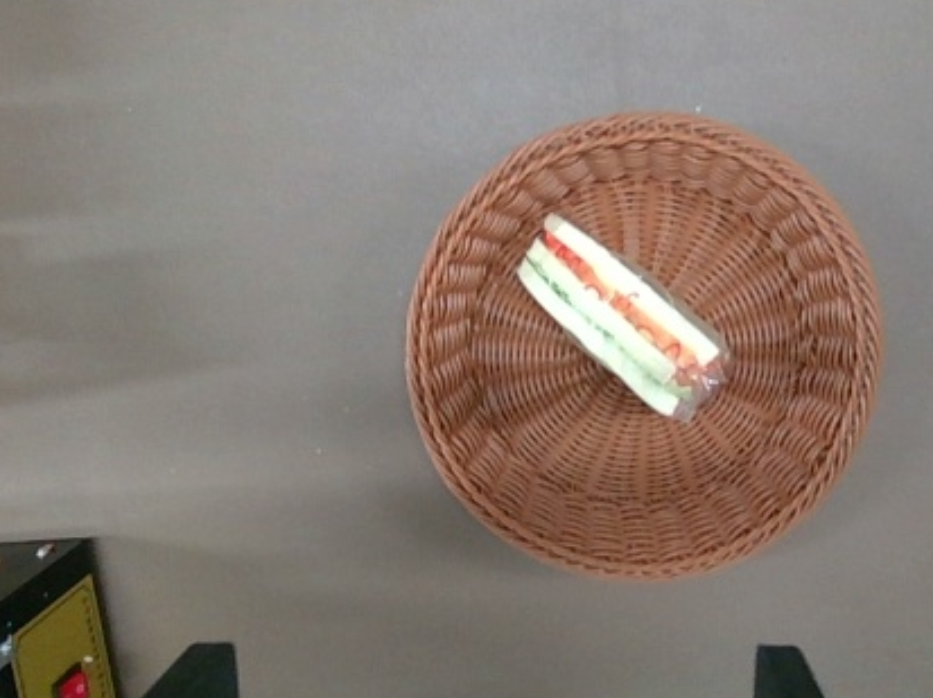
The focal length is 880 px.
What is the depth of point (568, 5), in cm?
55.0
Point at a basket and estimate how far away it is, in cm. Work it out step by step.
Position in the image: (604, 489)
Endpoints: (407, 346), (879, 346)
Apparent span = 879 - 407 = 472 px
Real span ≈ 29.0 cm
Distance = focal length * real span / apparent span = 880 * 29.0 / 472 = 54.1 cm
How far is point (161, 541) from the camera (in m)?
0.621
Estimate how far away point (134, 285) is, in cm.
58.5
